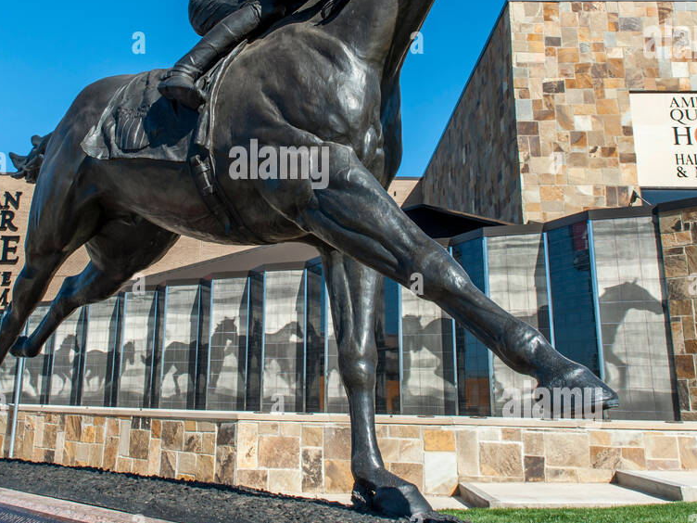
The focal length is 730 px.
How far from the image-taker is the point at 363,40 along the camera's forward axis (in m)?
3.25

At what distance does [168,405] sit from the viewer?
1798cm

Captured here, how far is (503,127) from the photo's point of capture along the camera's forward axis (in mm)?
21707

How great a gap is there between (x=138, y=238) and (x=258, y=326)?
43.2 ft

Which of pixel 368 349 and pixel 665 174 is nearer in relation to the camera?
pixel 368 349

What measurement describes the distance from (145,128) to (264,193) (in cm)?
88

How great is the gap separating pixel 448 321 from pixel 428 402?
5.61 ft

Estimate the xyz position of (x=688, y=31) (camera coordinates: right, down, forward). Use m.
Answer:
(9.56, -6.53, 21.31)

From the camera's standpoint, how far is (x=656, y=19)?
21296mm

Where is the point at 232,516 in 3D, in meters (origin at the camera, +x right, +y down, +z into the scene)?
(-0.49, 1.05, 3.10)

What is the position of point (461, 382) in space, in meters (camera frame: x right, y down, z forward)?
(2.21, 2.39, 15.15)

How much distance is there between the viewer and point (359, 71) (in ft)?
10.5

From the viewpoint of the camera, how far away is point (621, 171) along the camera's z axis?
20353 mm

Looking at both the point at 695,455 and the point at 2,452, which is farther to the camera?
the point at 2,452

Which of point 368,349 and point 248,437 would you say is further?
point 248,437

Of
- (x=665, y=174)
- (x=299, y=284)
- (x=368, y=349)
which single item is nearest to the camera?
(x=368, y=349)

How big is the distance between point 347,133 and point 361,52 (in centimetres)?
40

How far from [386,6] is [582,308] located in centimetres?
1249

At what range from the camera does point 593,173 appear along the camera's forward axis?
20.4 meters

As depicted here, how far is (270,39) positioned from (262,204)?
0.82m

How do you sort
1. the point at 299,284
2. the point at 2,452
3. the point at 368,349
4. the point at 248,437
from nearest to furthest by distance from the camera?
the point at 368,349 → the point at 248,437 → the point at 2,452 → the point at 299,284

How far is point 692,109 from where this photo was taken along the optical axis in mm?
20838

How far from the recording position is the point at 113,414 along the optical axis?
11791 millimetres
